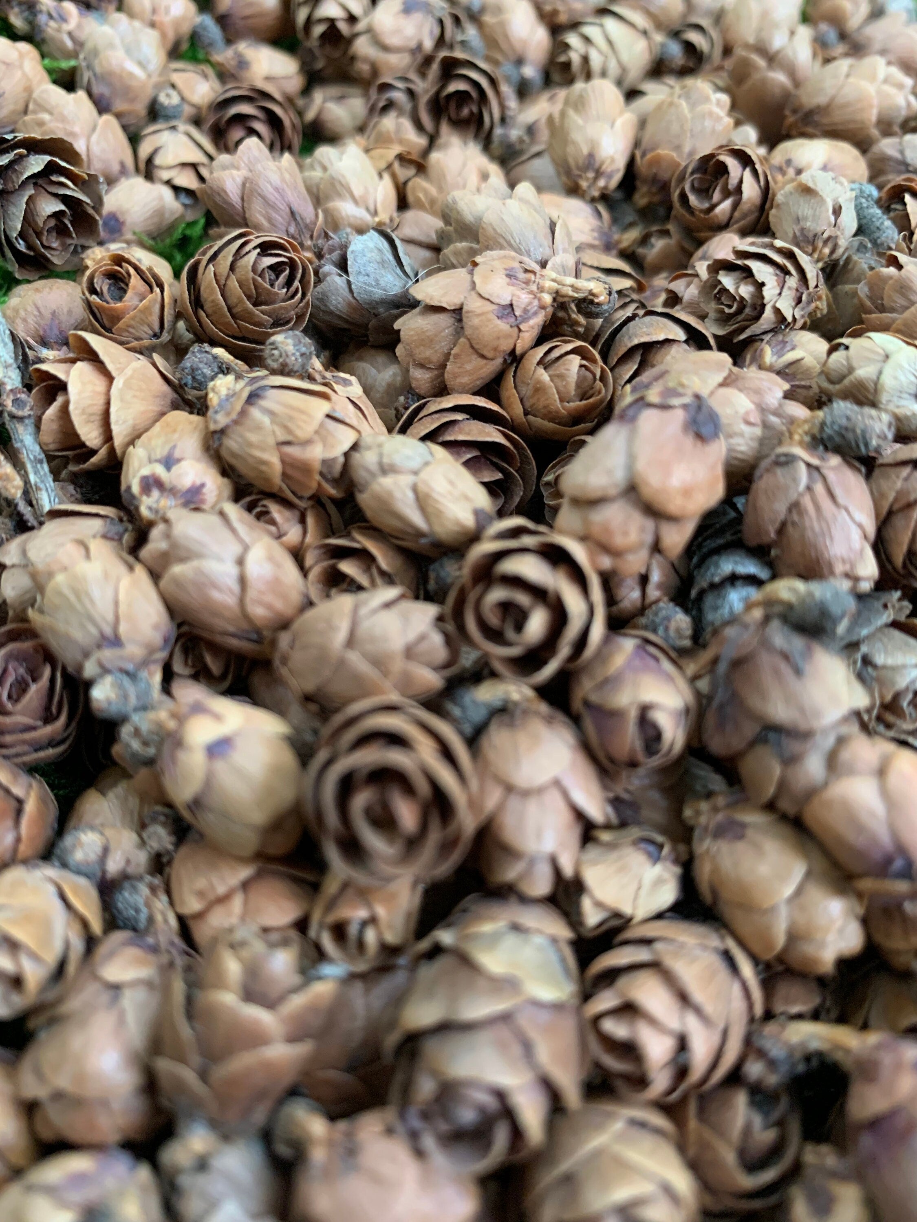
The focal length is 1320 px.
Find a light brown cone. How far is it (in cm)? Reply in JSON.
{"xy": [489, 1033], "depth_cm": 9.6}
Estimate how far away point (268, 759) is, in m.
0.11
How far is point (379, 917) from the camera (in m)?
0.10
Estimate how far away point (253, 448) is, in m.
0.12
